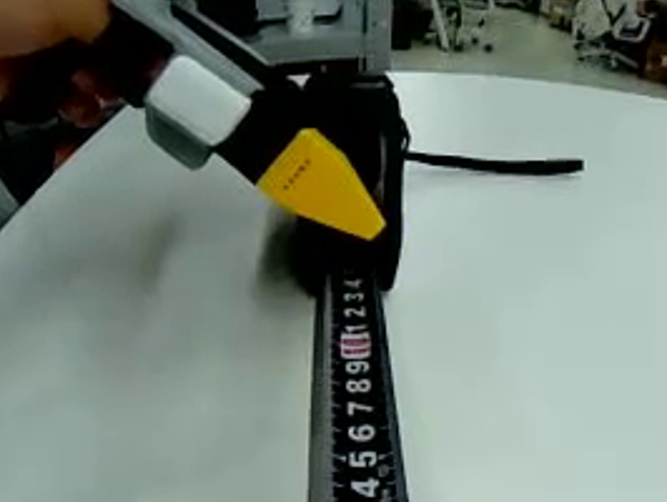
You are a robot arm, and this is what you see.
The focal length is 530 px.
### The spot at (562, 337) is it farther from camera than the blade at (354, 440)? (Y/N)
Y

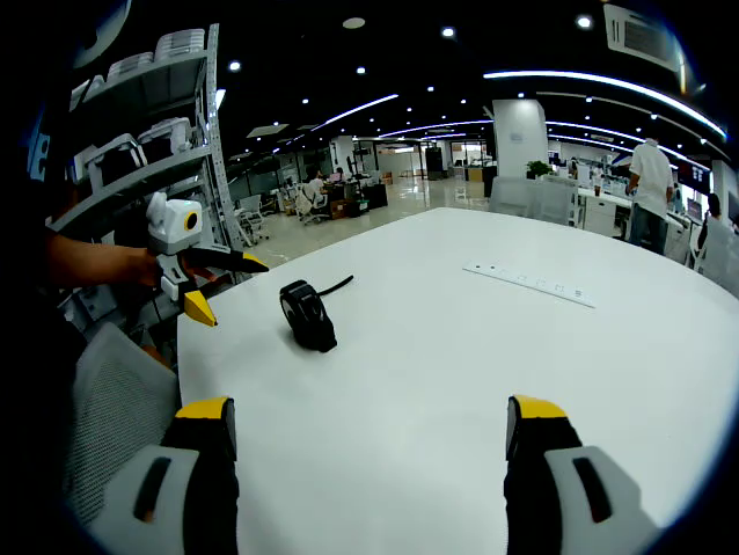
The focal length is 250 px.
### The spot at (246, 305) is it farther from camera than the tape measure at (308, 313)? (Y/N)
Y

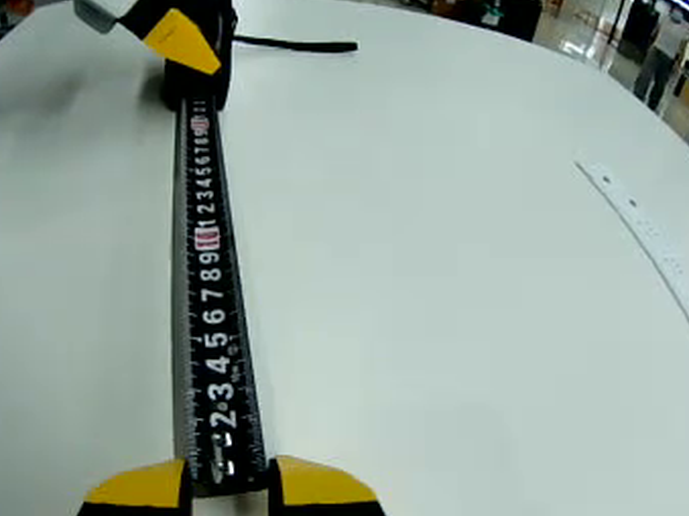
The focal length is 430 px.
### The case at (218, 15) is it farther from camera than the blade at (210, 305)? (Y/N)
Y

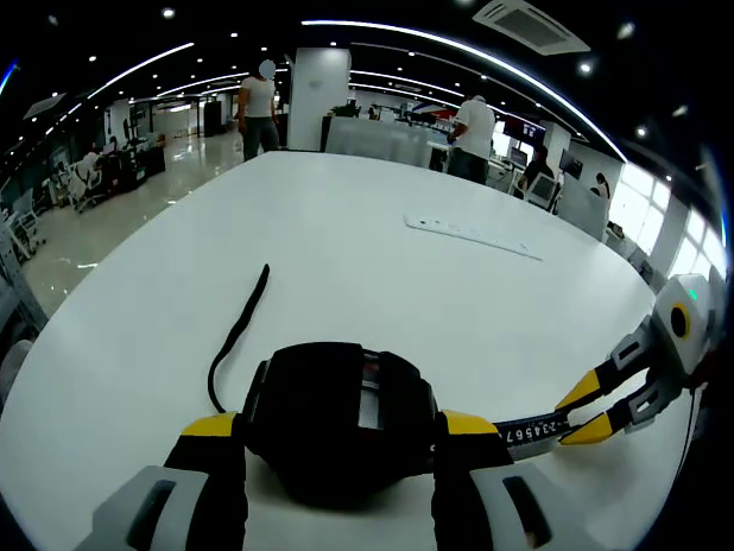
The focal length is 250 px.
### The spot at (292, 125) is it farther from camera than the loose strap at (238, 323)? (Y/N)
Y

